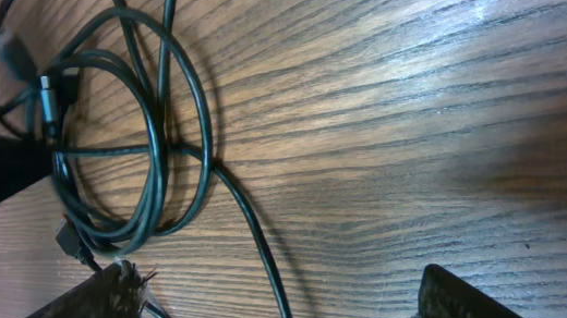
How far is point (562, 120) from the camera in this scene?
0.101m

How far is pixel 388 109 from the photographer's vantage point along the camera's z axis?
0.411 feet

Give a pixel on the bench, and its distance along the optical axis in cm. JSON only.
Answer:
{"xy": [430, 88], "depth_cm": 11.7}

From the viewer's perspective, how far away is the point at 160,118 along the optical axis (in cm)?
17.9

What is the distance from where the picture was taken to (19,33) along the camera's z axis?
235 mm

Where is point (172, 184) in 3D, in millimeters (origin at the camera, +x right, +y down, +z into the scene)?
(-60, 14, 191)

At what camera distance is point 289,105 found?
0.145m

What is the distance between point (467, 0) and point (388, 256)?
0.093m

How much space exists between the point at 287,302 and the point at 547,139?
124mm

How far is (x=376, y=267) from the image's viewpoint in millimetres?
142

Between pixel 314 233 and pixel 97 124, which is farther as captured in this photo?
pixel 97 124

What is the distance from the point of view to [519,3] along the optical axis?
100mm

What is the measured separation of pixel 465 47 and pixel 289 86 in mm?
64

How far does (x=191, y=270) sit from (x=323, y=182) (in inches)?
4.03

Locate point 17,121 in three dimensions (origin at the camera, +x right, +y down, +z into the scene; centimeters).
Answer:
(-19.7, -2.8, 26.0)

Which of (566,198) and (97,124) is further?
(97,124)

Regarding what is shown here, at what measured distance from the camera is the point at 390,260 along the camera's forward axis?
138mm

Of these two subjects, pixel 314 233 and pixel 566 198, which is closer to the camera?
pixel 566 198
